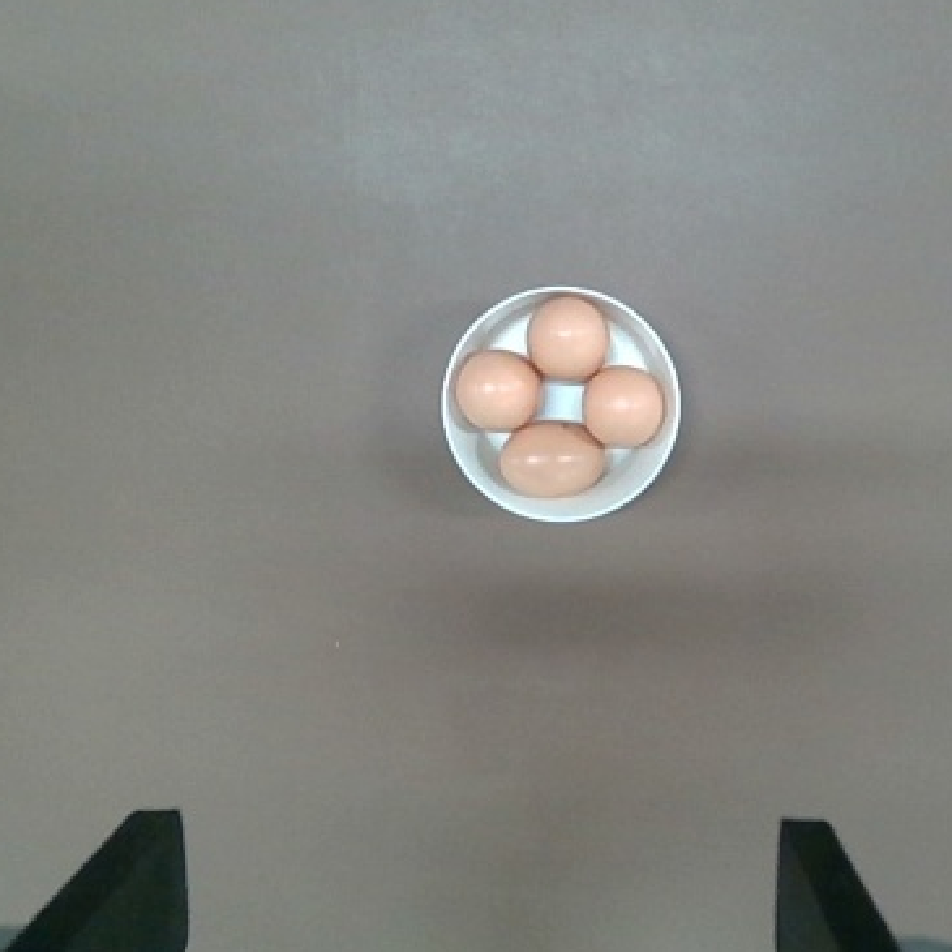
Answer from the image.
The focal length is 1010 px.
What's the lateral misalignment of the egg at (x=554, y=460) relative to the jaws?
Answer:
1.3 cm to the right
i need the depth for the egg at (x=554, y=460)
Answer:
Approx. 51.5 cm
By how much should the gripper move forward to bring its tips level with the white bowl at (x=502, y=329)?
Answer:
Approx. 37.6 cm
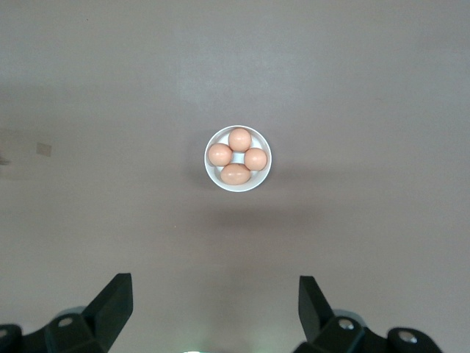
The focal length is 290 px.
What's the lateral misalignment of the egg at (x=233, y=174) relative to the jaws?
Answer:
0.9 cm to the right
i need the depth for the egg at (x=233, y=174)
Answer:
Approx. 51.4 cm
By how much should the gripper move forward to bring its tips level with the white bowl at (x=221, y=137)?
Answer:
Approx. 37.6 cm
